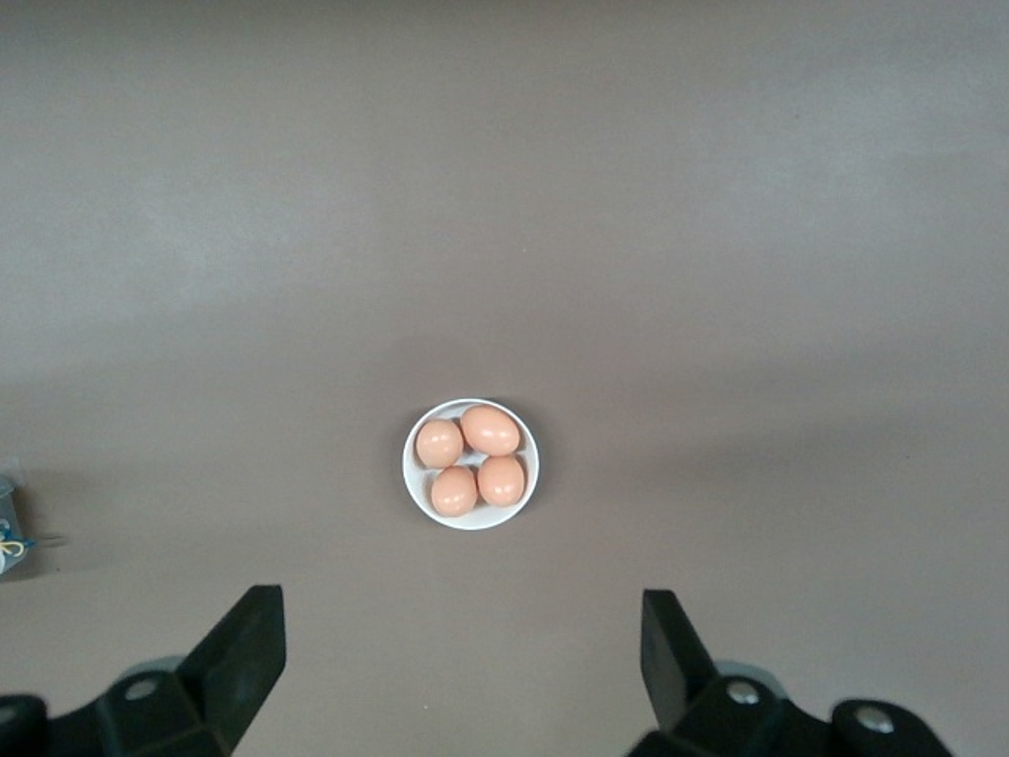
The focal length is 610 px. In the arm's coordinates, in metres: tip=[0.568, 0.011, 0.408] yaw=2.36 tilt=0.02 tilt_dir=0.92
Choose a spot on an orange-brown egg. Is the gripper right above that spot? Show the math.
Orange-brown egg: pixel (439, 437)
Spot straight below the gripper: (491, 384)
Offset right in the picture ~ -0.045 m
Offset up in the picture ~ -0.040 m
Picture right, in the arm's axes = (cos(yaw), sin(yaw)) = (cos(2.36), sin(2.36)) = (-0.710, 0.704)
Picture up, in the arm's axes = (-sin(yaw), cos(yaw)) = (-0.704, -0.710)
Move = offset right * picture right + offset up * picture up = -0.045 * (-0.710, 0.704) + (-0.040) * (-0.704, -0.710) = (0.060, -0.003) m
New position = tip + move = (0.568, 0.011) + (0.060, -0.003) = (0.628, 0.008) m
Distance to move = sqrt(0.060**2 + (-0.003)**2) = 0.060 m
Lined up (within 0.02 m)? 0.060 >= 0.02, so no
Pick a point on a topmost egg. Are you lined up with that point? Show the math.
Topmost egg: pixel (489, 429)
Spot straight below the gripper: (491, 384)
Offset right in the picture ~ -0.002 m
Offset up in the picture ~ -0.034 m
Picture right, in the arm's axes = (cos(yaw), sin(yaw)) = (cos(2.36), sin(2.36)) = (-0.710, 0.704)
Picture up, in the arm's axes = (-sin(yaw), cos(yaw)) = (-0.704, -0.710)
Move = offset right * picture right + offset up * picture up = -0.002 * (-0.710, 0.704) + (-0.034) * (-0.704, -0.710) = (0.025, 0.023) m
New position = tip + move = (0.568, 0.011) + (0.025, 0.023) = (0.593, 0.034) m
Distance to move = sqrt(0.025**2 + 0.023**2) = 0.034 m
Lined up (within 0.02 m)? 0.034 >= 0.02, so no
